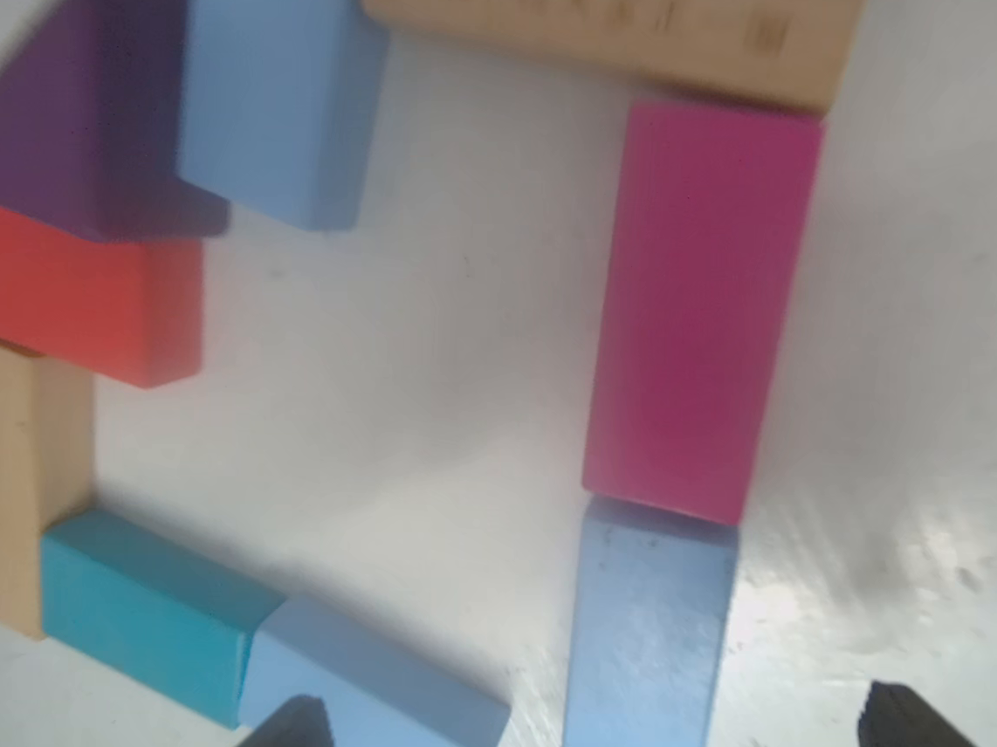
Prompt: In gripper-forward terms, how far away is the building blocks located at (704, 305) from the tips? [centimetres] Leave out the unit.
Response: 1.6

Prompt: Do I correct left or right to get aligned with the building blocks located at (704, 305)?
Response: right

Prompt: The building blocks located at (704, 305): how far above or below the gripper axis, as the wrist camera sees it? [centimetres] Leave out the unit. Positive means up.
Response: 5.8

